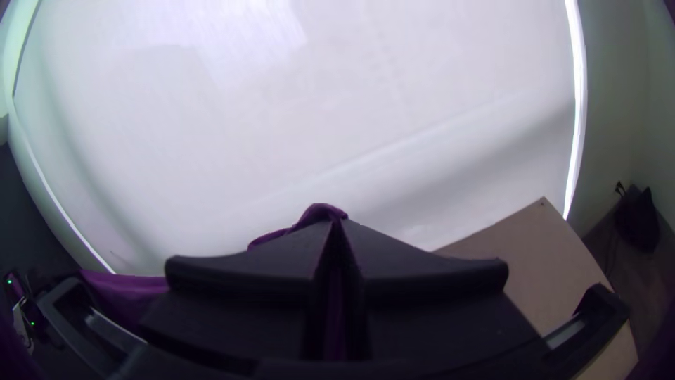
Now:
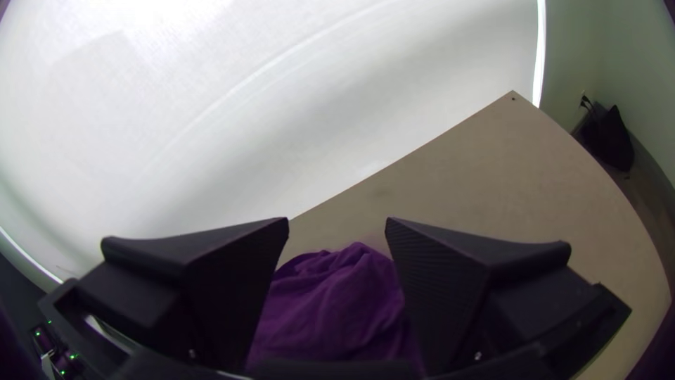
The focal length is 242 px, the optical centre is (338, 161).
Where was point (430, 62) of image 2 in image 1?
[486, 174]
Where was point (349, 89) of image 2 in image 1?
[426, 190]
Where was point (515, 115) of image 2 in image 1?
[539, 222]
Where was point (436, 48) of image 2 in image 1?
[492, 164]
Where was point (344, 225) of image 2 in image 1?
hidden
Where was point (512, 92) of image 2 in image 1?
[543, 198]
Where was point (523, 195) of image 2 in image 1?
[529, 280]
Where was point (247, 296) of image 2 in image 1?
on the gripper
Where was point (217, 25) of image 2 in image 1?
[348, 135]
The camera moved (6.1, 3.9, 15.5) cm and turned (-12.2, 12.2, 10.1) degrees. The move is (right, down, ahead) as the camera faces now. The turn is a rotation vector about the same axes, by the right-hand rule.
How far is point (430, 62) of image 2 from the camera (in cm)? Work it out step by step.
Same point in image 1: (486, 174)
Lens distortion: too large to triangulate
Depth by eye: about 35.7 cm
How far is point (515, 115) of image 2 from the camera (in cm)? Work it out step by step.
Same point in image 1: (539, 222)
Lens distortion: too large to triangulate
Depth by eye: about 31.6 cm
